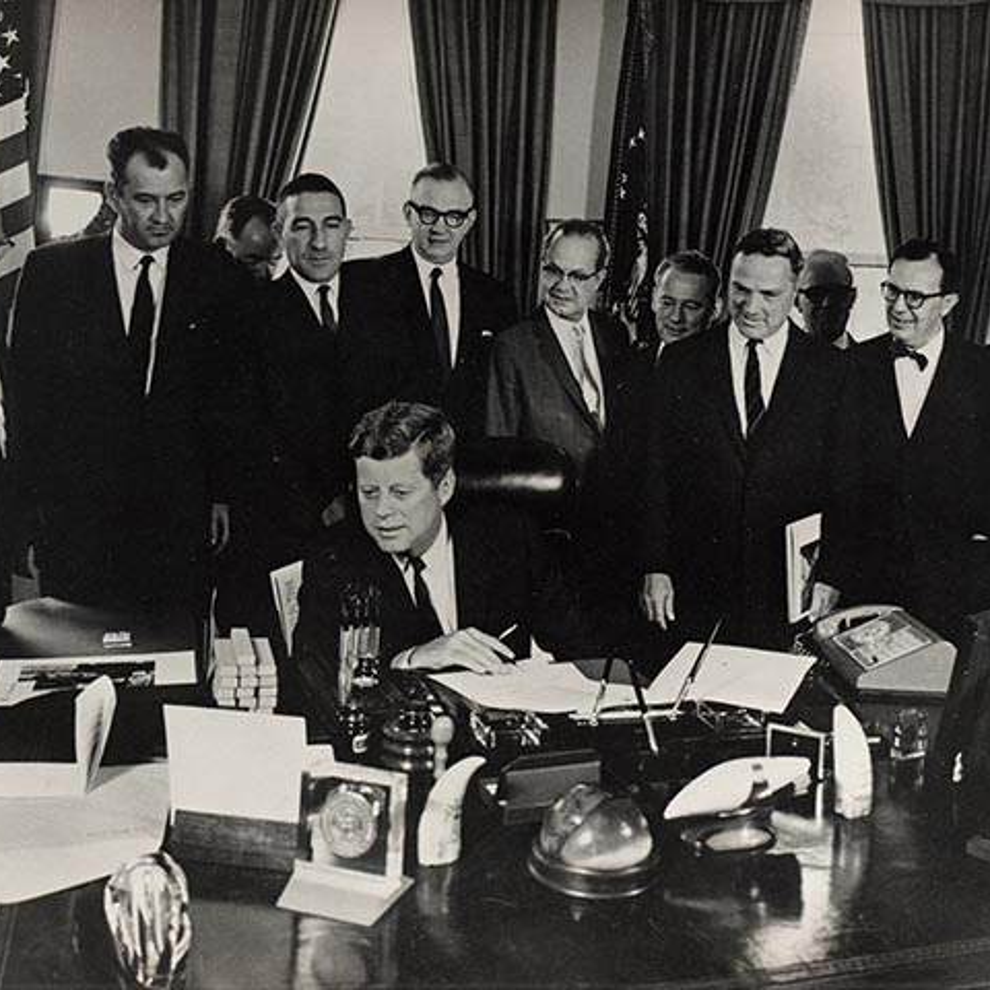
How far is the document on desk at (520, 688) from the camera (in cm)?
203.9
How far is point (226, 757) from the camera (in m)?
1.48
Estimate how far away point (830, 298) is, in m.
4.12
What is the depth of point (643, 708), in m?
1.85
